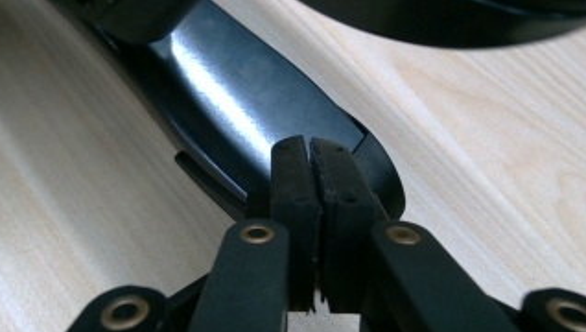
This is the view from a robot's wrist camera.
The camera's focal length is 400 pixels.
Give me the range from the camera to point (246,85).
[A] 0.03 metres
[B] 0.13 metres
[C] 0.08 metres
[D] 0.05 metres
Answer: B
What's the distance between point (503,246) and point (251,122)?
[A] 0.14 metres
[B] 0.10 metres
Answer: B
Is point (52,91) at less than 0.1 metres from the camera?
[A] Yes
[B] No
Answer: B
